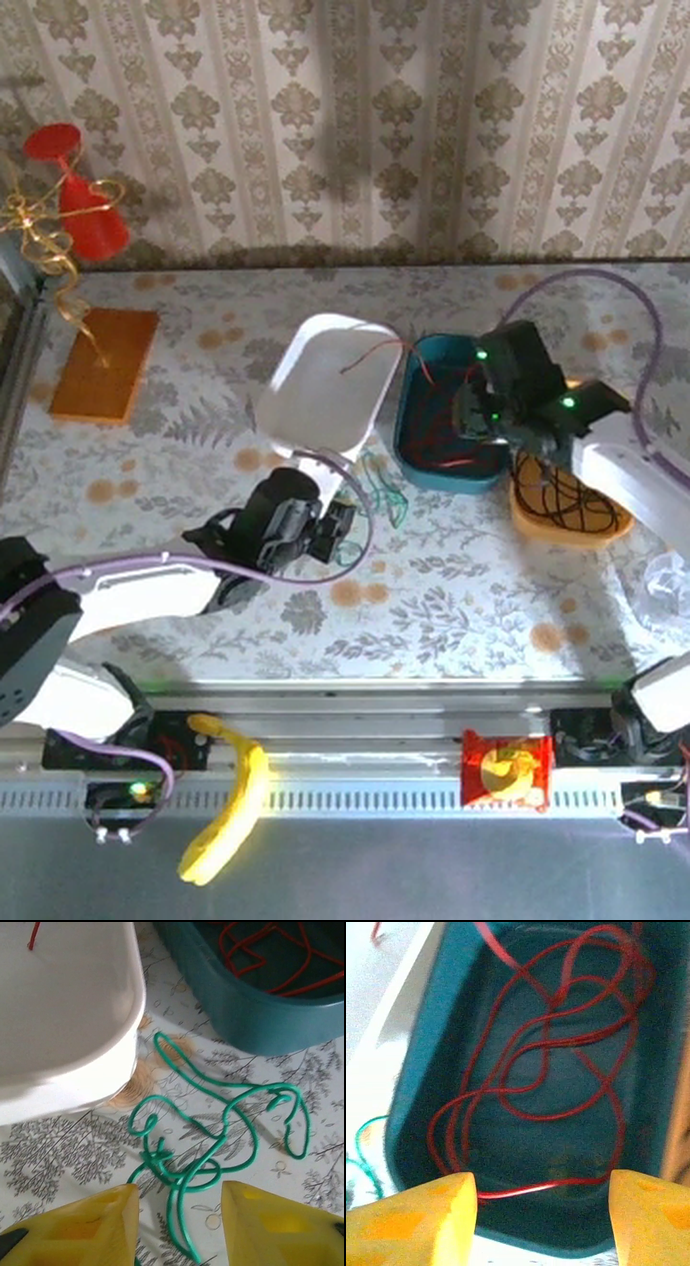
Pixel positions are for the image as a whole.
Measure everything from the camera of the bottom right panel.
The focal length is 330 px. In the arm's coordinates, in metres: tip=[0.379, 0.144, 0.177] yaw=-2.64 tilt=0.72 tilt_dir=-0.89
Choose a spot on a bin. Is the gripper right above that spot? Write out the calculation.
Bin: pixel (668, 1027)
Spot straight below the gripper: (575, 1164)
Error right in the picture ≈ 0.064 m
Error up in the picture ≈ 0.081 m
Picture right, in the arm's axes = (cos(yaw), sin(yaw)) = (cos(-2.64), sin(-2.64)) = (-0.877, -0.481)
Picture up, in the arm's axes = (-sin(yaw), cos(yaw)) = (0.481, -0.877)
Move = error right × picture right + error up × picture up = 0.064 × (-0.877, -0.481) + 0.081 × (0.481, -0.877) = (-0.017, -0.102) m
Target = tip + move = (0.379, 0.144) + (-0.017, -0.102) = (0.362, 0.042) m
Length of the move = √((-0.017)² + (-0.102)²) = 0.103 m
Lined up (within 0.02 m)? 0.103 ≥ 0.02, so no
